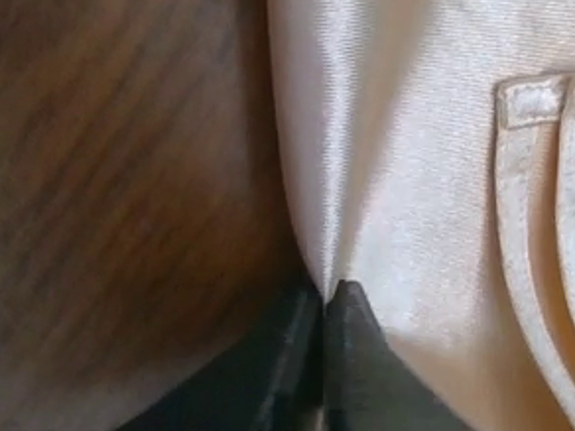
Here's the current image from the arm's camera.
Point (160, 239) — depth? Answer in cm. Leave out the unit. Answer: 14.2
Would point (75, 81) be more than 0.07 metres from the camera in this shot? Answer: Yes
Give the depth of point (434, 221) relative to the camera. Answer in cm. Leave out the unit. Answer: 15.5
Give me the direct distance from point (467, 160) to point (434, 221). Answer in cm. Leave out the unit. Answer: 1.4
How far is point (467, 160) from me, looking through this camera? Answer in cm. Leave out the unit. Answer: 15.3
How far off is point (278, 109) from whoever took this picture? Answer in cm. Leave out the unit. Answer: 13.9
